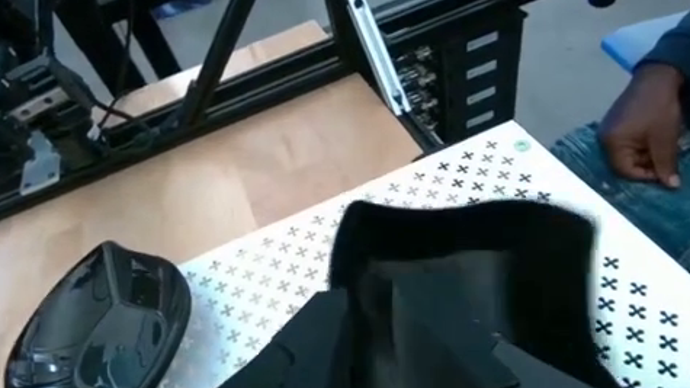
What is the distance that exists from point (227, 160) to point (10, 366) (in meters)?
0.36

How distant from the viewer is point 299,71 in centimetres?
60.4

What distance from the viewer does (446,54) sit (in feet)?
2.06

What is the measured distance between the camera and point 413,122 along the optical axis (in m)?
0.52

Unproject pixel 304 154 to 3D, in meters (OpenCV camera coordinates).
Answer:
(-0.046, -0.043, 0.519)

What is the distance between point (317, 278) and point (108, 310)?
103mm

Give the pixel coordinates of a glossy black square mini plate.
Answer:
[491,259]

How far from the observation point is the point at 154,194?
1.722 ft

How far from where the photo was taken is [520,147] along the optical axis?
0.28m

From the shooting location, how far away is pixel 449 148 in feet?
0.94

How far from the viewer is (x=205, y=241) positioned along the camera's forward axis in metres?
0.46

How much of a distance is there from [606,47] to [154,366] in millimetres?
794

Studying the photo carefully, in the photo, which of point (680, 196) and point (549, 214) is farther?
point (680, 196)

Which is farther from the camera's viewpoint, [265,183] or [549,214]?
[265,183]

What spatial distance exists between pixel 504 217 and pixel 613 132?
465 millimetres

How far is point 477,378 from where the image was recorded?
6.2 centimetres

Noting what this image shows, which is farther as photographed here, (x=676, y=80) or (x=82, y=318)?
(x=676, y=80)

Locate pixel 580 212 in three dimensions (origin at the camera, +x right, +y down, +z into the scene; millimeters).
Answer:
(115, 10, 237)
